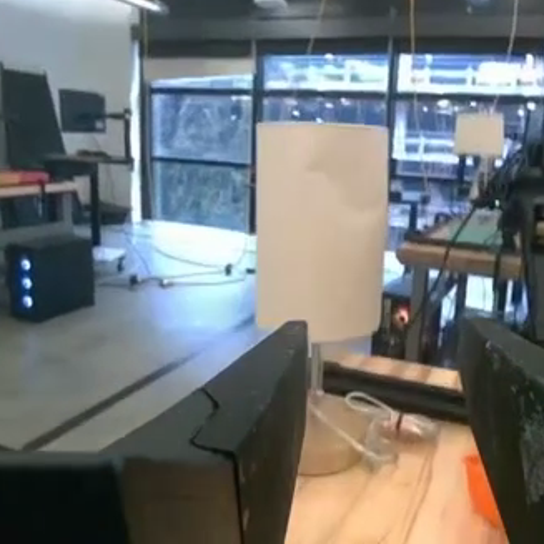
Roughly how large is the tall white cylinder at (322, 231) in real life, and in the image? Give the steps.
Actual size ≈ 24.6 cm
Edges: (322, 123), (322, 343)
Apparent size = 343 − 123 = 220 px
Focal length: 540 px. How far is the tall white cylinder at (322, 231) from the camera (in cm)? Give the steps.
Depth = focal length × actual size / apparent size = 540 × 24.6 / 220 = 60.4 cm
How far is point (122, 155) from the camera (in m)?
5.175
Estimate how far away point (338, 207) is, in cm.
59.9
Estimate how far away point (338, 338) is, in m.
0.626
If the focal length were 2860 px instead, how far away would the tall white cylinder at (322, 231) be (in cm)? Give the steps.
Depth = focal length × actual size / apparent size = 2860 × 24.6 / 220 = 319.8 cm
